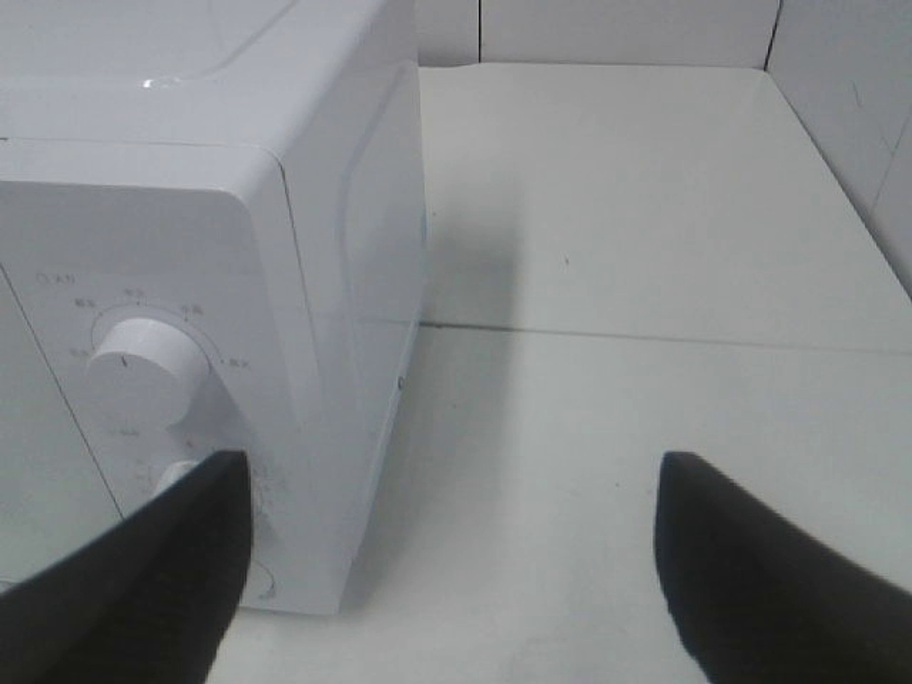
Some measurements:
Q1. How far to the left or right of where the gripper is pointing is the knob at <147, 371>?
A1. Left by 10.4 cm.

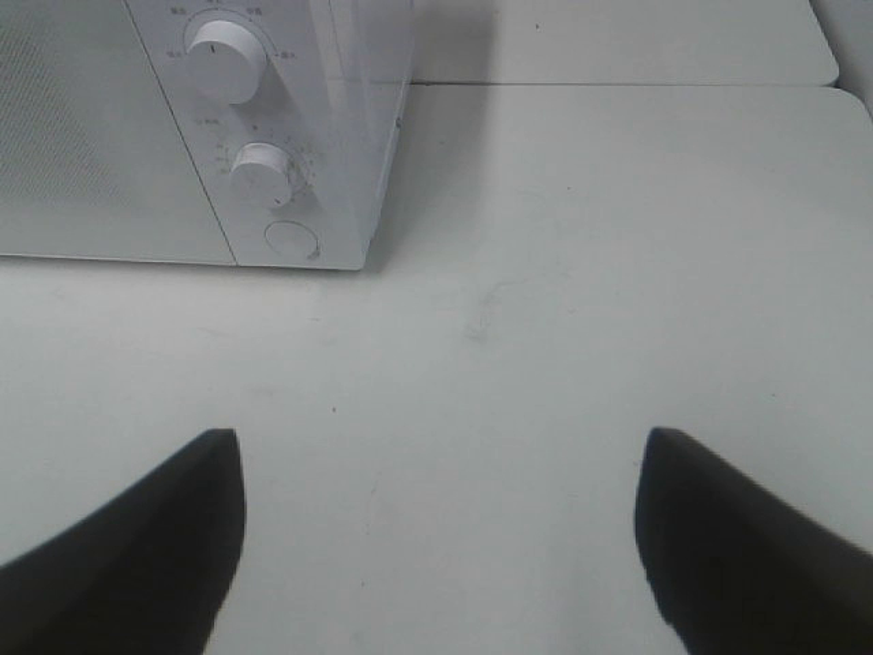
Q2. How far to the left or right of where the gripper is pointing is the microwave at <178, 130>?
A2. Left by 14.4 cm.

